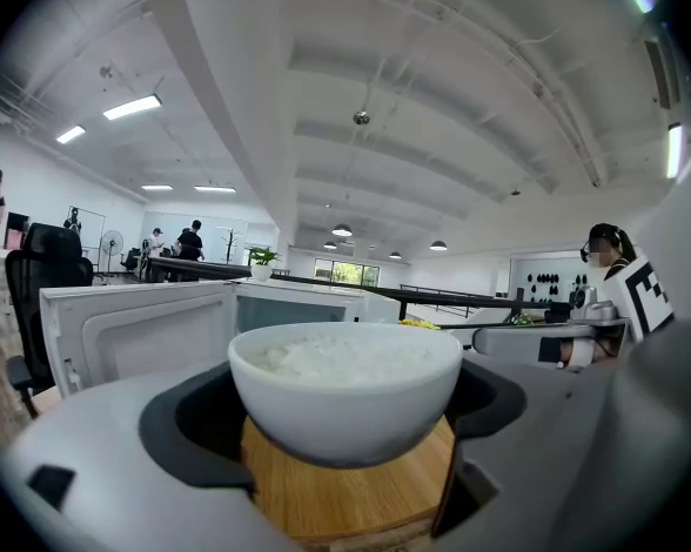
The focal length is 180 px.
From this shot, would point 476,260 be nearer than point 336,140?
No

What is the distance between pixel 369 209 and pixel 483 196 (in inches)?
131.24

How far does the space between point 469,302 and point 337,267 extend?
5.31 meters

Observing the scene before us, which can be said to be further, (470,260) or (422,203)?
(470,260)

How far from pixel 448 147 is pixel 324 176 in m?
2.86

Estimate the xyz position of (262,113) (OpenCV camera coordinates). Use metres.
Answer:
(-0.905, -1.780, 1.406)

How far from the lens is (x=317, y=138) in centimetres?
277.4

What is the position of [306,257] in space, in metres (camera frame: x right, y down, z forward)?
(-1.399, -0.646, 6.179)

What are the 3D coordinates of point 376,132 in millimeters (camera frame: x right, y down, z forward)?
(571, -2610, 2650)

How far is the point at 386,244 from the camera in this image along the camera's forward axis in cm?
652.1

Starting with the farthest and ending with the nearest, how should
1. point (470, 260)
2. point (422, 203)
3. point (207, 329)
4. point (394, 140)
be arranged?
point (470, 260)
point (422, 203)
point (394, 140)
point (207, 329)

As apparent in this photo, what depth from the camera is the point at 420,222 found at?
5553mm

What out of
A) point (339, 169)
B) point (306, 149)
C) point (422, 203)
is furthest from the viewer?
point (422, 203)

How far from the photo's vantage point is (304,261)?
6.18 meters

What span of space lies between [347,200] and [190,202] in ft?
14.60

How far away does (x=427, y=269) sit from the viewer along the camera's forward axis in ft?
20.81

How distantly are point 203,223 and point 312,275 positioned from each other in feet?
12.36

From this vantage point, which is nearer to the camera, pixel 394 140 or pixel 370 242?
pixel 394 140

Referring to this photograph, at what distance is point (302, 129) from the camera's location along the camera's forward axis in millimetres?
2693

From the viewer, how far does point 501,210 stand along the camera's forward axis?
415.1 cm

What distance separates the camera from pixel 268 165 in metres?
2.15

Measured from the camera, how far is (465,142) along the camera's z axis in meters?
2.40

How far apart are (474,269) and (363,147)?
495.4 centimetres
